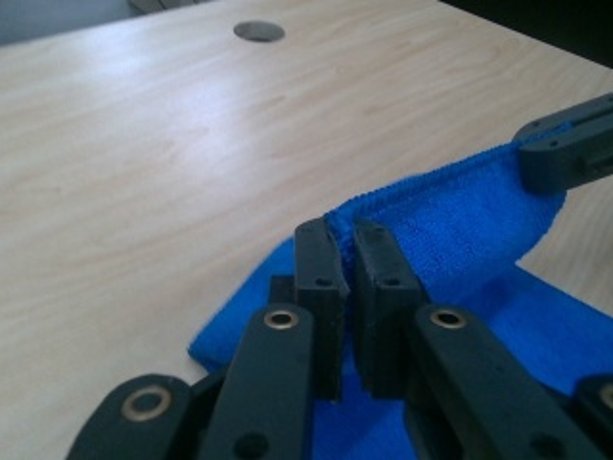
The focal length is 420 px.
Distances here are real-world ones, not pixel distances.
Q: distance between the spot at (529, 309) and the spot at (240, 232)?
Approx. 14.5 centimetres
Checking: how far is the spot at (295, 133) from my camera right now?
Approx. 28.8 centimetres
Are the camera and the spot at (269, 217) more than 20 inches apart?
No
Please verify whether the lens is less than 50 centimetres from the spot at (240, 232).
Yes
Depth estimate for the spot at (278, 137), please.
Approx. 28.3 centimetres
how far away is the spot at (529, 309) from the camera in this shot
Approx. 19.5 centimetres
